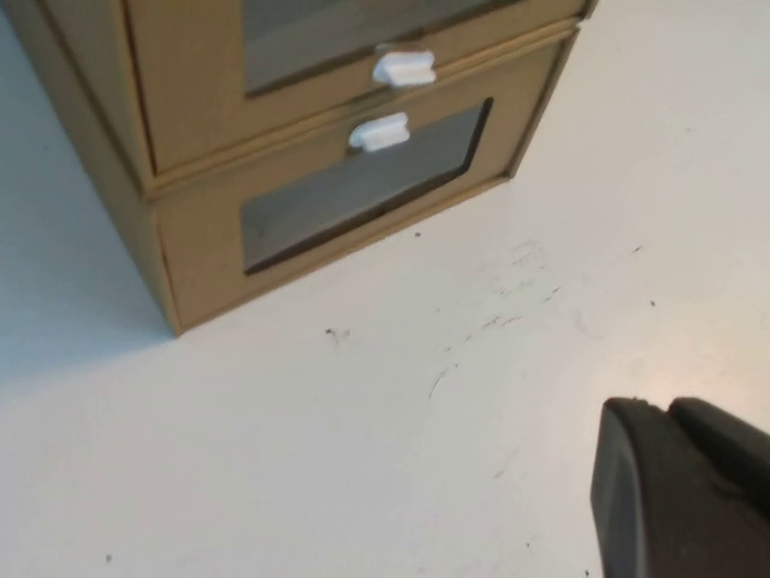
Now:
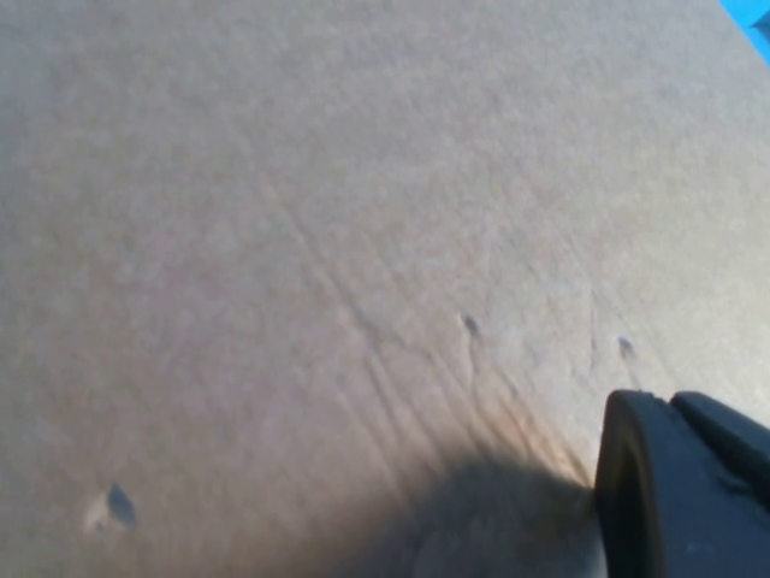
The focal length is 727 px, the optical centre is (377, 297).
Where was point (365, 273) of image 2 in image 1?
out of view
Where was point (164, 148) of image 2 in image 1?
out of view
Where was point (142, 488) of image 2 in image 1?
out of view
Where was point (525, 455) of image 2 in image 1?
out of view
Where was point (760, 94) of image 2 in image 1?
out of view
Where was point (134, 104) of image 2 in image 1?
out of view
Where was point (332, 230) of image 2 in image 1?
out of view
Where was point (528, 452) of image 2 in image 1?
out of view
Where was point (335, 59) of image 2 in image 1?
out of view
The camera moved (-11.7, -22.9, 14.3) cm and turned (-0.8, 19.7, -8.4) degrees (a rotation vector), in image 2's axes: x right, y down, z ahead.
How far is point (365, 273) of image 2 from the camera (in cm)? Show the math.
Same point in image 1: out of view, so can't triangulate
Estimated depth: about 12.5 cm
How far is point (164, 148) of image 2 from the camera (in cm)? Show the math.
Same point in image 1: out of view, so can't triangulate
Estimated depth: about 11.7 cm
